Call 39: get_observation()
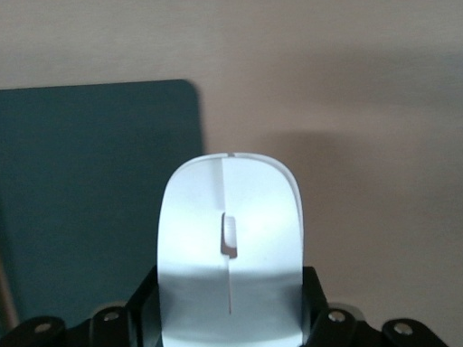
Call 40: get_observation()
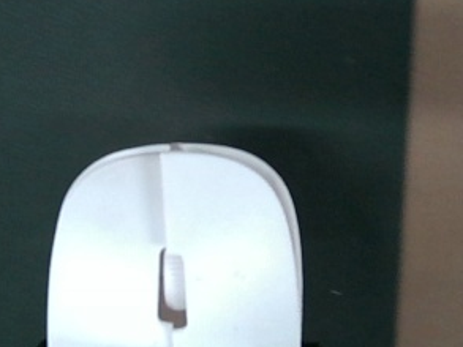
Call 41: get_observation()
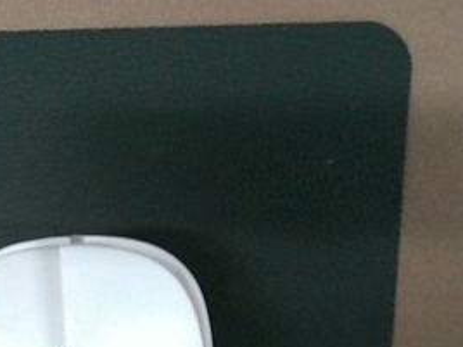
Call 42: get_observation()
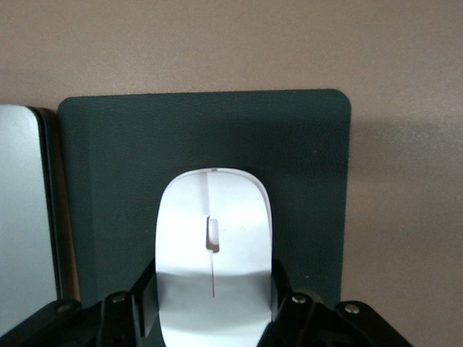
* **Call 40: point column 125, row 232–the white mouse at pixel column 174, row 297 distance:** 0.7 inches
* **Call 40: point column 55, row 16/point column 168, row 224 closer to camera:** point column 168, row 224
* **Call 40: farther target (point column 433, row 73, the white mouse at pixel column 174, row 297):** point column 433, row 73
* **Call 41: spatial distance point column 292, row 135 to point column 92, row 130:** 1.9 inches
